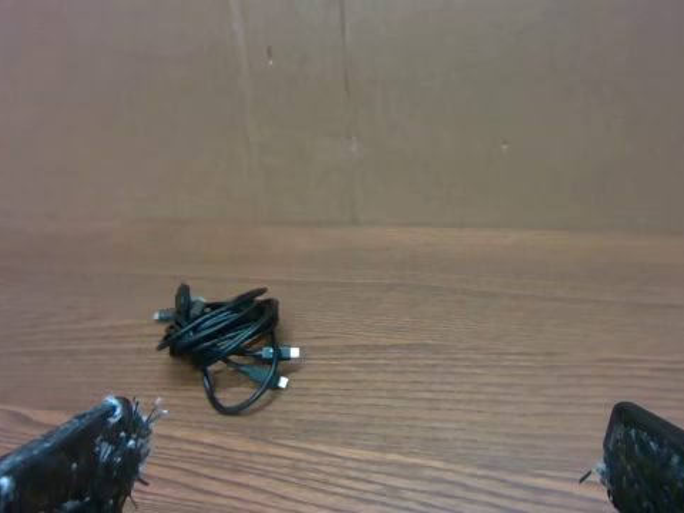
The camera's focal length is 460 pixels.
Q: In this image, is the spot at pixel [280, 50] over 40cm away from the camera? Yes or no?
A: yes
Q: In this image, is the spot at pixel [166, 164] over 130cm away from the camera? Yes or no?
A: no
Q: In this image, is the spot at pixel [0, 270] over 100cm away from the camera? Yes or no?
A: no
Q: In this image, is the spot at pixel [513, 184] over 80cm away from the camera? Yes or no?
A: no
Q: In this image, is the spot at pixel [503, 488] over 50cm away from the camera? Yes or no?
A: no
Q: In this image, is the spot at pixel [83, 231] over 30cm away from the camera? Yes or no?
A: yes
